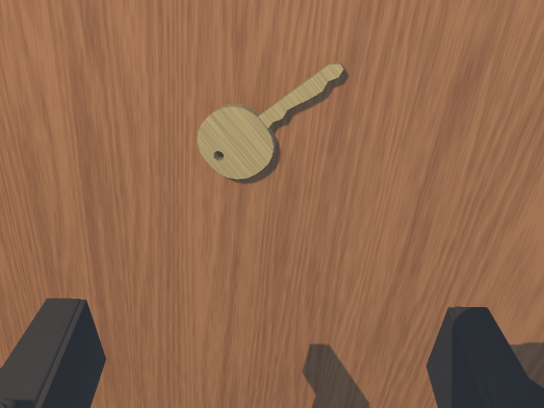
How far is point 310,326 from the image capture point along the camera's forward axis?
21.2 cm

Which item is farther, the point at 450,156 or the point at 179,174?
the point at 179,174

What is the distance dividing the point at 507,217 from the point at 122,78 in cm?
14.8

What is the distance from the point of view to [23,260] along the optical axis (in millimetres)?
224

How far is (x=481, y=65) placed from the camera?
0.474ft

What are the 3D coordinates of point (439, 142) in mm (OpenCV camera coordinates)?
(57, -21, 159)

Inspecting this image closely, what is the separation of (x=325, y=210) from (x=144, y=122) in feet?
0.252

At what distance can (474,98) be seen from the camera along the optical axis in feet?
0.492

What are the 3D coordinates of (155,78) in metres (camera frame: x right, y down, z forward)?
(-0.042, -0.045, 0.166)

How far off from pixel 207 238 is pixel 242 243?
0.050 feet

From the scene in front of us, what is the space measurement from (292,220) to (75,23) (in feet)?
0.350

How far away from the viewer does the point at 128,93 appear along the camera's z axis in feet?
0.560

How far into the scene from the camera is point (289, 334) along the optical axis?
217 mm

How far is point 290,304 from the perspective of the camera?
8.17 inches

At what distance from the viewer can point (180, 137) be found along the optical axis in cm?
17.6
